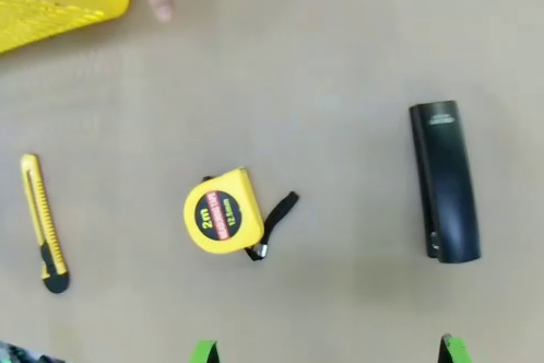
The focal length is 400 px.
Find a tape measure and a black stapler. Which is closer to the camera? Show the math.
Tape measure: at (224, 222), depth ≈ 29.8 cm
Black stapler: at (450, 221), depth ≈ 25.7 cm
Comparison: 25.7 < 29.8
Closer to the camera: black stapler
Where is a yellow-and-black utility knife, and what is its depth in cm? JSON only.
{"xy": [55, 271], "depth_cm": 33.1}
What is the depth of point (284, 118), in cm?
30.1
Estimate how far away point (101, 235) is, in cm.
33.2
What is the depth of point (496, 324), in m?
0.32
